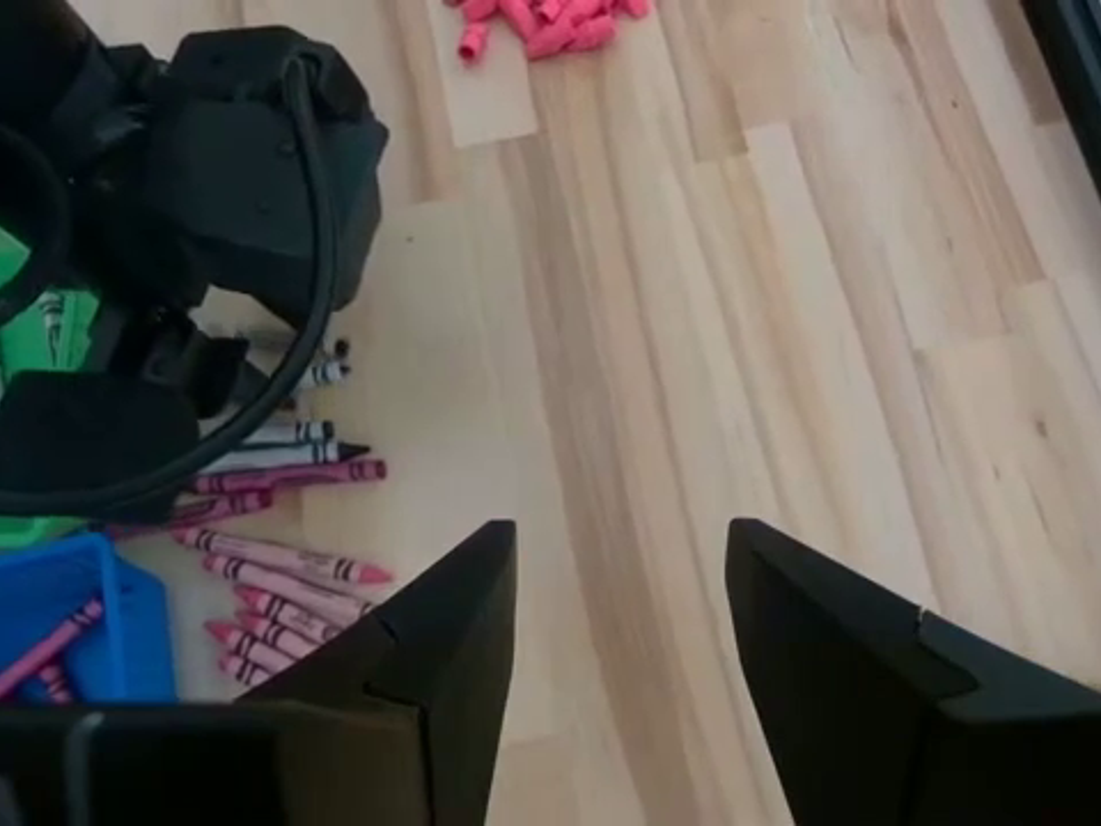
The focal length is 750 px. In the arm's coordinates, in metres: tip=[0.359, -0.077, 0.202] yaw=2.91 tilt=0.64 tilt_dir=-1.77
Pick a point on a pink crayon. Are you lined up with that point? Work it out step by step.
Pink crayon: at (47, 650)
Going straight down, the gripper lands at: (598, 601)
Offset right in the image ≈ -0.218 m
Offset up in the image ≈ -0.020 m
Image right, in the arm's axes = (cos(yaw), sin(yaw)) = (cos(2.91), sin(2.91)) = (-0.973, 0.230)
Image up, in the arm's axes = (-sin(yaw), cos(yaw)) = (-0.230, -0.973)
Move = offset right * image right + offset up * image up = -0.218 * (-0.973, 0.230) + (-0.020) * (-0.230, -0.973) = (0.217, -0.031) m
Goal = tip + move = (0.359, -0.077) + (0.217, -0.031) = (0.576, -0.108) m
Distance to move = sqrt(0.217^2 + (-0.031)^2) = 0.219 m
Lined up (within 0.02 m)? 0.219 >= 0.02, so no
